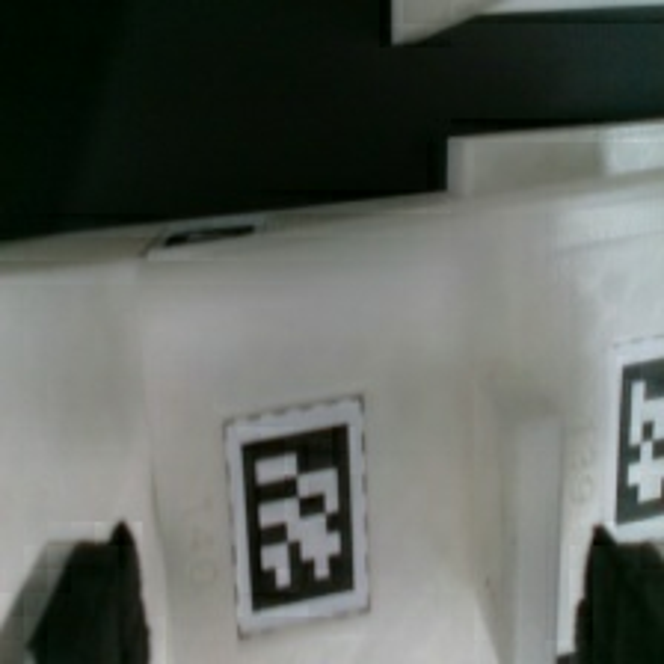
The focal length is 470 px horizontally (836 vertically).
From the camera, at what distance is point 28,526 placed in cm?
9.5

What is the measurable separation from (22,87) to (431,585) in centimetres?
11.4

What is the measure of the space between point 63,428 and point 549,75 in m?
0.123

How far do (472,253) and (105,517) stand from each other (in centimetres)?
8.1

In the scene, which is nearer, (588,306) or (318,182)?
(588,306)

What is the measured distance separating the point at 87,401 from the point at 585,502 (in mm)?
104

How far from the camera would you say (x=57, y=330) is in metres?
0.091

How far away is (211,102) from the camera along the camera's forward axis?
114 mm

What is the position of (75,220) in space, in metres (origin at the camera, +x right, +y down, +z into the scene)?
(-0.064, -0.015, 0.115)

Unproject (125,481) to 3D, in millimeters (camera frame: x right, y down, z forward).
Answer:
(-43, 18, 96)

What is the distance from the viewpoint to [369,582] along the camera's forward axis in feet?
0.331

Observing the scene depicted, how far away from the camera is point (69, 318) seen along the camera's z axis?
9.1 cm

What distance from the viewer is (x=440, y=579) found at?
10.2 cm

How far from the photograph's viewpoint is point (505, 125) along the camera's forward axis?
123 mm

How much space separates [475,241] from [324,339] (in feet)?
0.104

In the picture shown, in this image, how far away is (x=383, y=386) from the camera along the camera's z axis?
0.095 meters

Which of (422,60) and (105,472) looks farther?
(422,60)

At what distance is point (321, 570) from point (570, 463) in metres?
0.054

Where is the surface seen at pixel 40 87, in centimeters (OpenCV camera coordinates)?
(-7.0, -3.2, 11.0)

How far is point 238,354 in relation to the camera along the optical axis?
92mm
